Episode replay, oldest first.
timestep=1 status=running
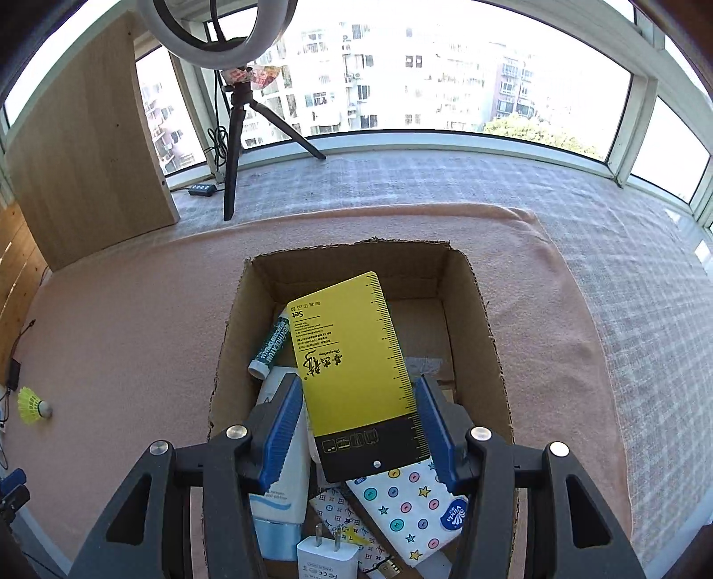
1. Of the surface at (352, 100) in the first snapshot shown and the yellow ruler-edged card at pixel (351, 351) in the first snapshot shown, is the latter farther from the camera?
No
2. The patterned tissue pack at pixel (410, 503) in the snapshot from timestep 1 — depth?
0.127 m
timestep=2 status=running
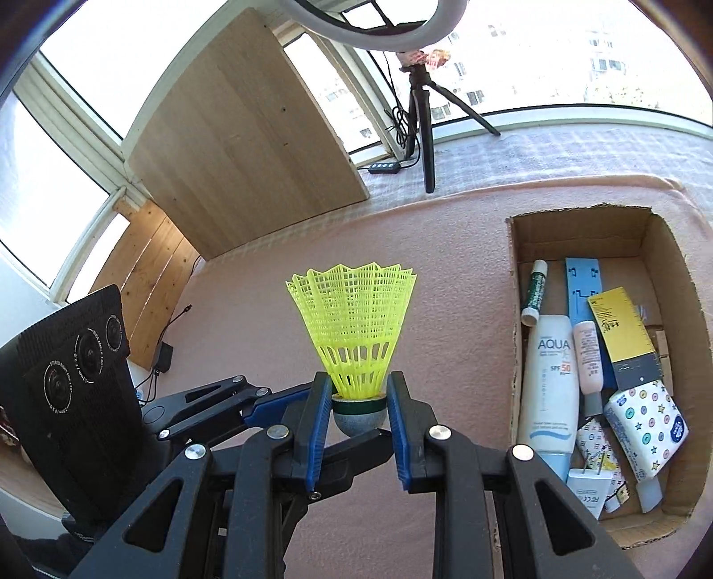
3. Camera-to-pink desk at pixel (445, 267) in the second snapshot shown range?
0.297 m
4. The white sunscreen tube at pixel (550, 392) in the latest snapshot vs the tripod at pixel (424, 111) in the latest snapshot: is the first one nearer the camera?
Yes
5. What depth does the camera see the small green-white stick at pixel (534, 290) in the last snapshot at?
0.199 m
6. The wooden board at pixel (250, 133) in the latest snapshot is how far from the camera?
0.385 m
